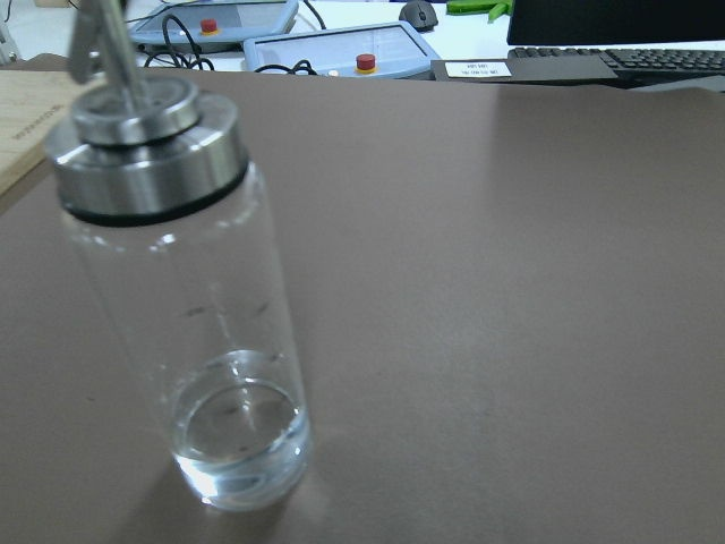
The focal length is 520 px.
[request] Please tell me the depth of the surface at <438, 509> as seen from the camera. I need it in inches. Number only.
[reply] 8.9
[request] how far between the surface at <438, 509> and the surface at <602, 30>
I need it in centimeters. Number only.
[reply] 53.1
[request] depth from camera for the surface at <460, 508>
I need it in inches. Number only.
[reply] 8.9
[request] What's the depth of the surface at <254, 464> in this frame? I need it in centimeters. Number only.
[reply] 21.2
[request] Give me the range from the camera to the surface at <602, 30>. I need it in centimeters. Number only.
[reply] 55.2
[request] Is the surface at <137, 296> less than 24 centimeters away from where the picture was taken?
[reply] yes
